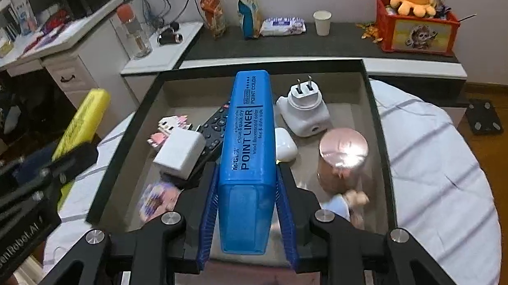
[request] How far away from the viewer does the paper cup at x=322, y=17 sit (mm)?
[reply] The estimated depth of the paper cup at x=322, y=17 from the camera is 970 millimetres.
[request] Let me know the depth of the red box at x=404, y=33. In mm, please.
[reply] The estimated depth of the red box at x=404, y=33 from the camera is 793 millimetres.
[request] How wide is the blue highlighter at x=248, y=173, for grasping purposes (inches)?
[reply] From the image, the width of the blue highlighter at x=248, y=173 is estimated at 1.0 inches.
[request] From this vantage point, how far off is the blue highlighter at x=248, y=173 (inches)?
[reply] Looking through the camera, the blue highlighter at x=248, y=173 is about 4.1 inches away.
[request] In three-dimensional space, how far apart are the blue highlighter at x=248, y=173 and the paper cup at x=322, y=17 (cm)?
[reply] The 3D distance between the blue highlighter at x=248, y=173 and the paper cup at x=322, y=17 comes to 100.5 centimetres.
